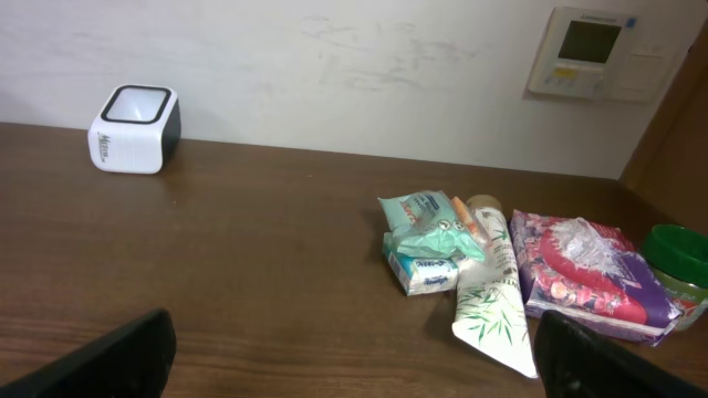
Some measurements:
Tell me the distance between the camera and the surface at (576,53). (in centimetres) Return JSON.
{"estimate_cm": 55.5}
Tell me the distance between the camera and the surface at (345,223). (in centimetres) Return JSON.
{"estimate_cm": 43.9}
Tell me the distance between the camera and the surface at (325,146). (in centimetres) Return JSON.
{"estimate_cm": 62.8}
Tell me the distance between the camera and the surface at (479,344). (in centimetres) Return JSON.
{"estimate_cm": 27.8}
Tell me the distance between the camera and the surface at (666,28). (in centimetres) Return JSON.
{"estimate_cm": 54.1}
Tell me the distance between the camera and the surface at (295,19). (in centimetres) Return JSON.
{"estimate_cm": 53.1}
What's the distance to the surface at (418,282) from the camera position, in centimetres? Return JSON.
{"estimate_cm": 33.5}
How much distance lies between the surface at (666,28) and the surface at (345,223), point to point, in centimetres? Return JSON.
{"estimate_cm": 57.5}
